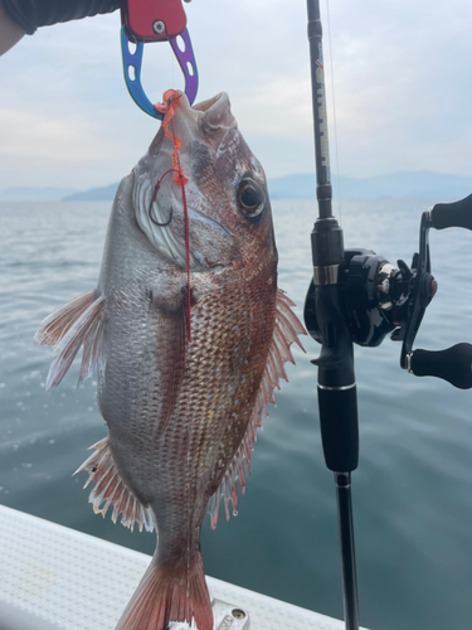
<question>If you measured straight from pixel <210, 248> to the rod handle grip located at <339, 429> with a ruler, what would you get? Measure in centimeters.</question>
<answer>roughly 14.9 centimeters</answer>
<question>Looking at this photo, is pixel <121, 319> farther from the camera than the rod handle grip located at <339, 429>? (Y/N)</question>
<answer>N</answer>
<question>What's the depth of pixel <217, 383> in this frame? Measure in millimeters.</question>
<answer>roughly 374 millimeters</answer>
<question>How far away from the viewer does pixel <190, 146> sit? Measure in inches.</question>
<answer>roughly 14.5 inches</answer>
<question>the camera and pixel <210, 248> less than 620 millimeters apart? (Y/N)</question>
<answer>Y</answer>
